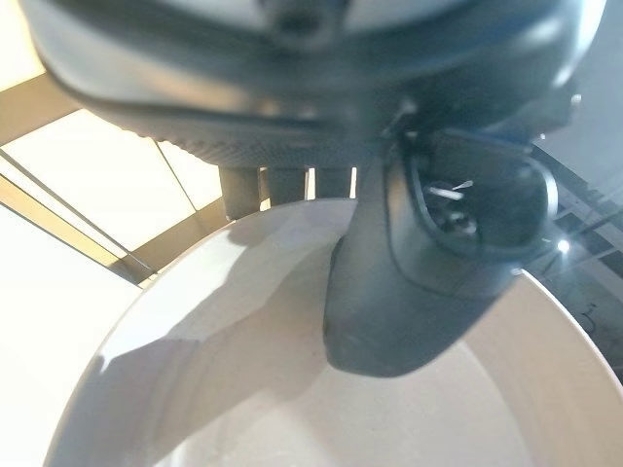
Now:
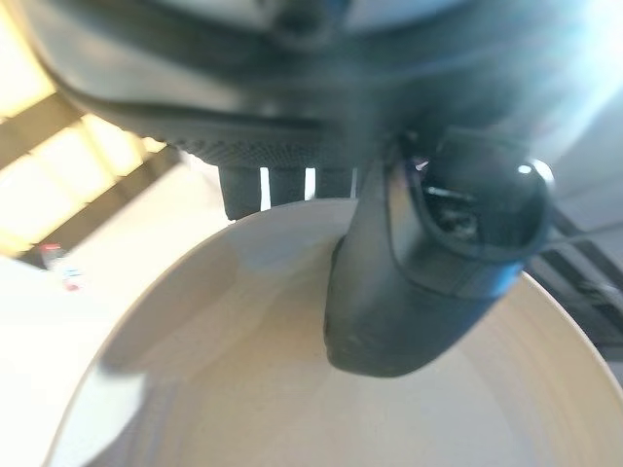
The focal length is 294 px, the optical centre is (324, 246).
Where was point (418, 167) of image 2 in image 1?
on the gripper
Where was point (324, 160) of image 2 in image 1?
on the gripper
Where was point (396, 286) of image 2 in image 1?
on the gripper
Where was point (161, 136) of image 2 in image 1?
on the gripper
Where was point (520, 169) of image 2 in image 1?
on the gripper
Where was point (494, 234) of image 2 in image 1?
on the gripper
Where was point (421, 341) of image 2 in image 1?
on the gripper
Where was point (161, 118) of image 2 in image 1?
on the gripper
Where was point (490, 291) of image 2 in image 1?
on the gripper
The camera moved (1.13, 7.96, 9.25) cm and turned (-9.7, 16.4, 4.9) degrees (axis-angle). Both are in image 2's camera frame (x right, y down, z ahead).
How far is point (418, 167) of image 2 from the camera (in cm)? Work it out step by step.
Match in image 1: it moves with the camera, so can't triangulate
Depth ≈ 5.4 cm
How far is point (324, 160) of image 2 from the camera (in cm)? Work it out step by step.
Match in image 1: it moves with the camera, so can't triangulate
Depth ≈ 7.1 cm
